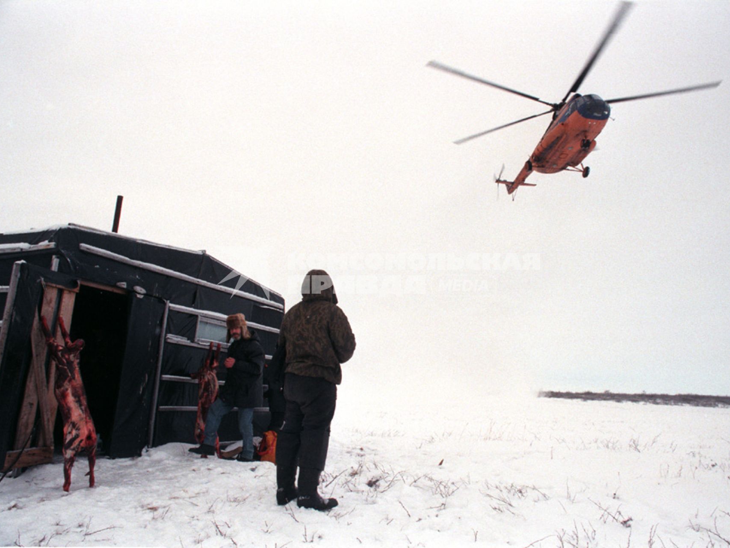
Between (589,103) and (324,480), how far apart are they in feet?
36.8

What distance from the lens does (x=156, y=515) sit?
3.63 metres

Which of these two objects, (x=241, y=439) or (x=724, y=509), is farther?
(x=241, y=439)

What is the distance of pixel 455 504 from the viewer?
4.18 meters

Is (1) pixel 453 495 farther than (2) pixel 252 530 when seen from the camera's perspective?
Yes

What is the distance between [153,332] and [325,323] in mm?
3549

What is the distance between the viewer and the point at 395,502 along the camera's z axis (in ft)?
13.7

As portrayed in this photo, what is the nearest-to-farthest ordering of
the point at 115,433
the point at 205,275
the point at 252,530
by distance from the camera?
1. the point at 252,530
2. the point at 115,433
3. the point at 205,275

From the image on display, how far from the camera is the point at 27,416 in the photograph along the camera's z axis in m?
4.67

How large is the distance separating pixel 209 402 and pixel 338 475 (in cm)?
236

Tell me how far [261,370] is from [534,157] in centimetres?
1130

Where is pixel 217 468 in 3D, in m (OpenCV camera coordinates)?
(-1.75, 2.31, 5.26)

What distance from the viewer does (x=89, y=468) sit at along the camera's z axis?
462 centimetres

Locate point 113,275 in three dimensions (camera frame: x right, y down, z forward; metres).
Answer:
(-3.37, 0.02, 5.98)

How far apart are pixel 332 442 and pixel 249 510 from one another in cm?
413

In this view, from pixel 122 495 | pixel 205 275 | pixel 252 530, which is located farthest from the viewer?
pixel 205 275

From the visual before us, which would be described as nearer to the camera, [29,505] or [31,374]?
[29,505]

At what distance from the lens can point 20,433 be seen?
4.61 meters

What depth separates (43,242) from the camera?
18.3 ft

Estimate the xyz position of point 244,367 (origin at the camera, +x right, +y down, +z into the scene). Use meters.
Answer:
(-1.60, 1.25, 5.87)

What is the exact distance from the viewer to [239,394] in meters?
5.83

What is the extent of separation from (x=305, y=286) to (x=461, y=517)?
2497 millimetres

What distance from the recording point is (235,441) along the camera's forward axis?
763cm
